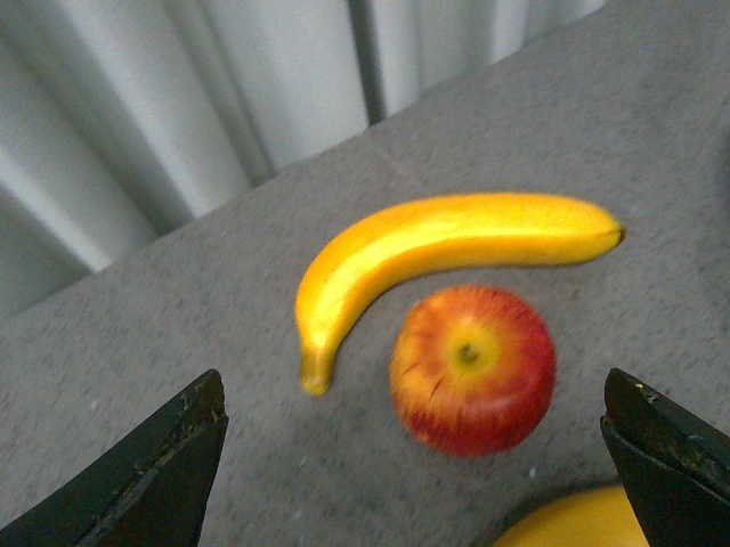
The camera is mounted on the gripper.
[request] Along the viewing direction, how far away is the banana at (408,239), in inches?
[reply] Close to 9.7 inches.
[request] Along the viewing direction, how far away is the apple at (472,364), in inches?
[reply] Close to 6.8 inches.
